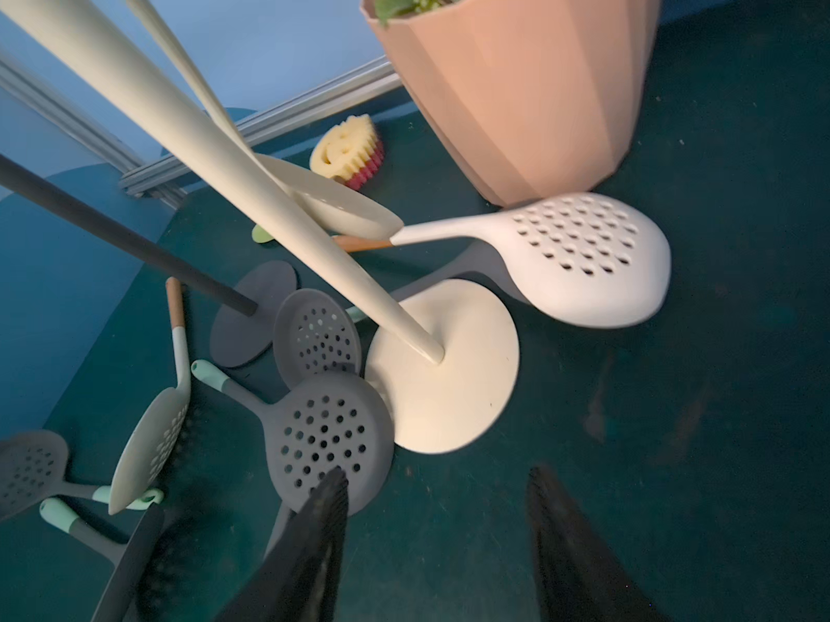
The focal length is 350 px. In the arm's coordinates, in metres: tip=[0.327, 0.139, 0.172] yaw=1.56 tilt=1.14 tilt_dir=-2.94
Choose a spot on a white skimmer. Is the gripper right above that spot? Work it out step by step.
White skimmer: at (584, 258)
Going straight down, the gripper lands at: (541, 534)
Error right in the picture: about 0.063 m
Error up in the picture: about 0.138 m
Picture right, in the arm's axes = (cos(yaw), sin(yaw)) = (cos(1.56), sin(1.56)) = (0.011, 1.000)
Picture up, in the arm's axes = (-sin(yaw), cos(yaw)) = (-1.000, 0.011)
Move = error right * picture right + error up * picture up = 0.063 * (0.011, 1.000) + 0.138 * (-1.000, 0.011) = (-0.137, 0.065) m
New position = tip + move = (0.327, 0.139) + (-0.137, 0.065) = (0.190, 0.204) m
Distance to move = sqrt((-0.137)^2 + 0.065^2) = 0.152 m
Lined up (within 0.02 m)? 0.152 >= 0.02, so no
